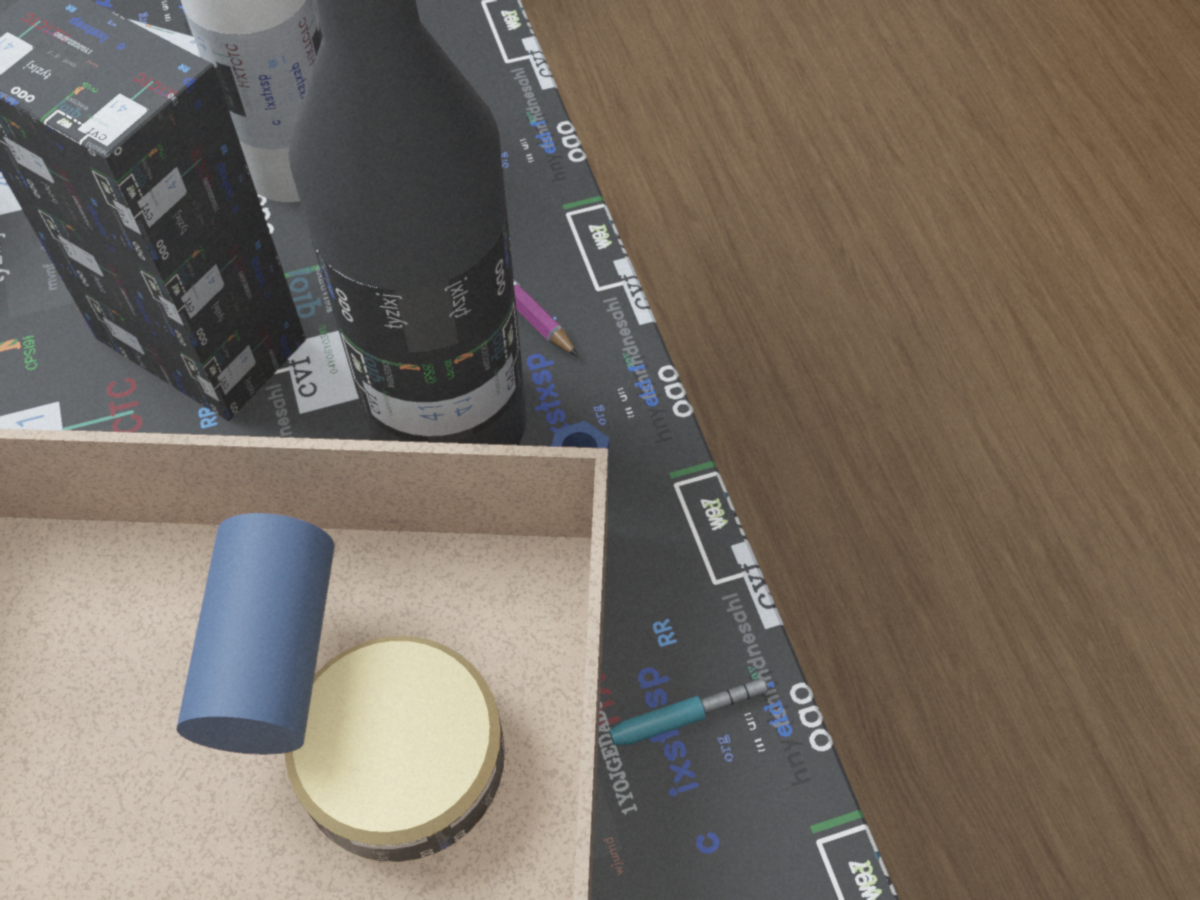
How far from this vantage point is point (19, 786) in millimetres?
539

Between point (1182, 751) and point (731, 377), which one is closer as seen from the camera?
point (1182, 751)

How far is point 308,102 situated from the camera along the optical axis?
0.45 meters

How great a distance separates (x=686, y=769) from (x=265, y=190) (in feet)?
1.24

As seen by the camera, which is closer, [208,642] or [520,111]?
[208,642]

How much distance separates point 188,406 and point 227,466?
9.8 cm

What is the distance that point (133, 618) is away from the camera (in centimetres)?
57.7

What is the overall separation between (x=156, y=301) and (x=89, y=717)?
17.9 cm

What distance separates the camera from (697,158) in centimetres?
196.9

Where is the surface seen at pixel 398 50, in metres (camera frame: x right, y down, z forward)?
(-0.064, -0.128, 0.420)

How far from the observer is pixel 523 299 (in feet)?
2.16

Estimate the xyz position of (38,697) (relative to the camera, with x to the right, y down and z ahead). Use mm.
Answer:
(-239, 105, 559)

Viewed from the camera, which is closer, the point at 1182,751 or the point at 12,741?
the point at 12,741

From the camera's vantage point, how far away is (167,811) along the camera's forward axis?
21.02 inches

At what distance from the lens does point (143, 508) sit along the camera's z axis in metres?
0.59

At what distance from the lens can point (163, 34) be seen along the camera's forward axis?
2.423ft

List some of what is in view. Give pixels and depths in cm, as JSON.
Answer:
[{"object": "cylinder", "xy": [258, 636], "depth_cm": 49.1}, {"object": "can", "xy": [398, 749], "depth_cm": 51.1}]

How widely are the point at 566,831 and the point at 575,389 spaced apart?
21.5cm
